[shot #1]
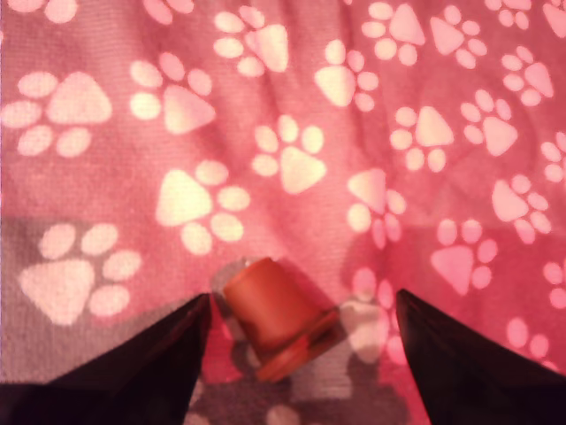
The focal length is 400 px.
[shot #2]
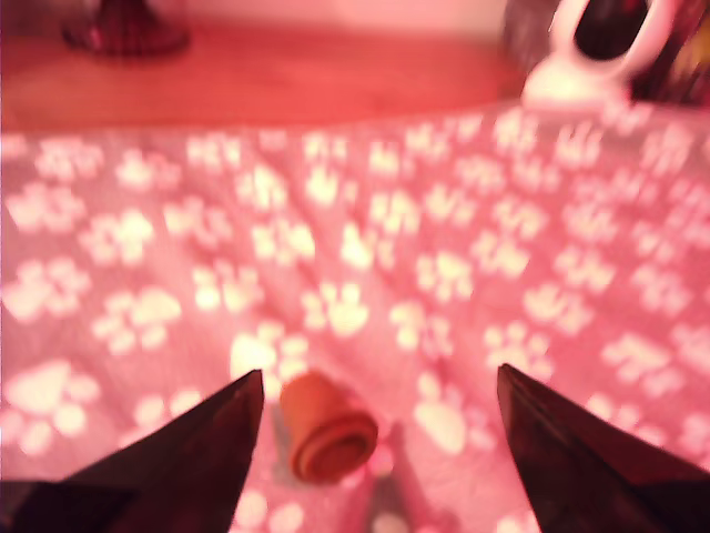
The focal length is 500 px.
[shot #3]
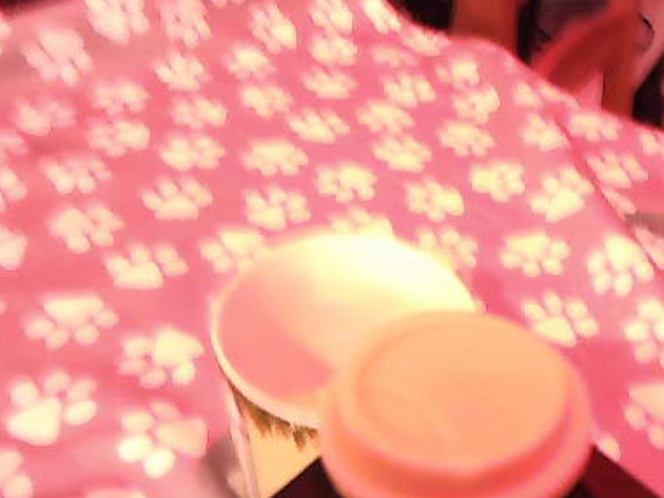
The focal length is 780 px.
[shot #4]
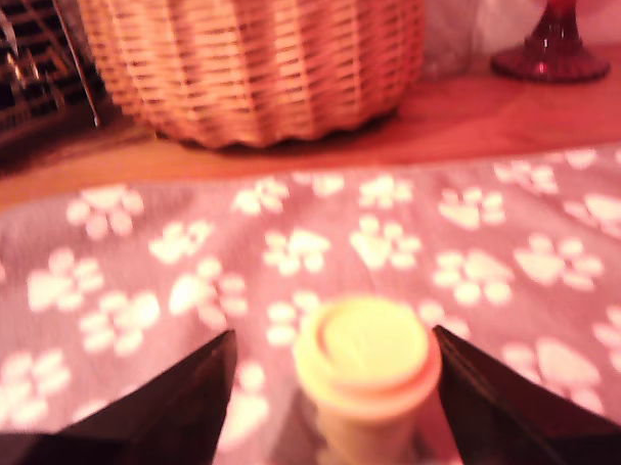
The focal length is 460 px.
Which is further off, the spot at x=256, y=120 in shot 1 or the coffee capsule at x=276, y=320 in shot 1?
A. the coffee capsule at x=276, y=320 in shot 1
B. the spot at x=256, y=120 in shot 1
B. the spot at x=256, y=120 in shot 1
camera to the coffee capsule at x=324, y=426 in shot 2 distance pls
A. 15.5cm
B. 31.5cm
A. 15.5cm
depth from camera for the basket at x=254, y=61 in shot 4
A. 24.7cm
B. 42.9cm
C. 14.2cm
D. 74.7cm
A. 24.7cm
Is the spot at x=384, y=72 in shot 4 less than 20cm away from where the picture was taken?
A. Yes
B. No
B. No
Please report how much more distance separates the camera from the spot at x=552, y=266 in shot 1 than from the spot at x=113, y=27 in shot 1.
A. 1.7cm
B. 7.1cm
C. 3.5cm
C. 3.5cm
